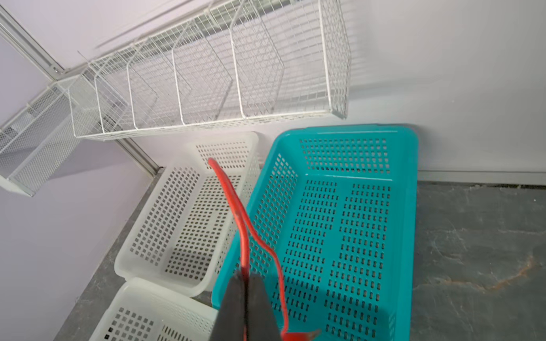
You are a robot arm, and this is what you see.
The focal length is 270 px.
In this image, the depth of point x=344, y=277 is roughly 19.0 inches.
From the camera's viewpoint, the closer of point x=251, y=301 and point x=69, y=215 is point x=251, y=301.
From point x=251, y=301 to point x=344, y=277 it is 17.2 inches.
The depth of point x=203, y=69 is 19.8 inches.
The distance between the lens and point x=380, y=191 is 21.1 inches.
